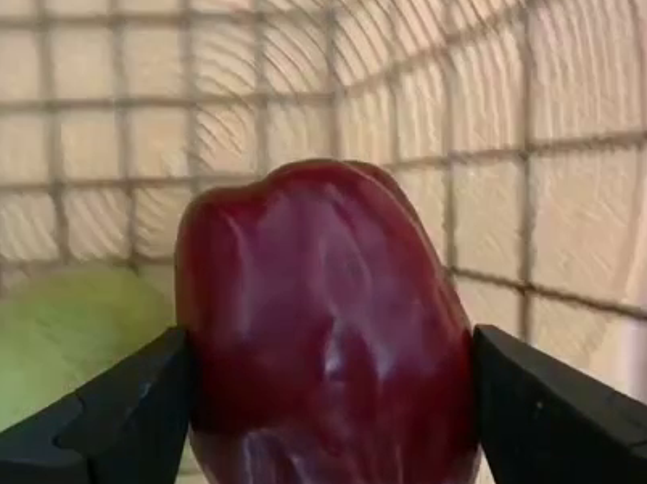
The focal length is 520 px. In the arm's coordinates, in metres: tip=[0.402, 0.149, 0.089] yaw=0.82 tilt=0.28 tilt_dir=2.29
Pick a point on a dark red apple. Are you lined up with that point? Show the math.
Dark red apple: at (325, 348)
Spot straight below the gripper: (320, 350)
Error right in the image ≈ -0.001 m
Error up in the image ≈ 0.006 m
Image right, in the arm's axes = (cos(yaw), sin(yaw)) = (cos(0.82), sin(0.82)) = (0.682, 0.731)
Image up, in the arm's axes = (-sin(yaw), cos(yaw)) = (-0.731, 0.682)
Move = error right × image right + error up × image up = -0.001 × (0.682, 0.731) + 0.006 × (-0.731, 0.682) = (-0.005, 0.003) m
Goal = tip + move = (0.402, 0.149) + (-0.005, 0.003) = (0.397, 0.152) m
Distance to move = √((-0.005)² + 0.003²) = 0.006 m
Lined up (within 0.02 m)? 0.006 < 0.02, so yes
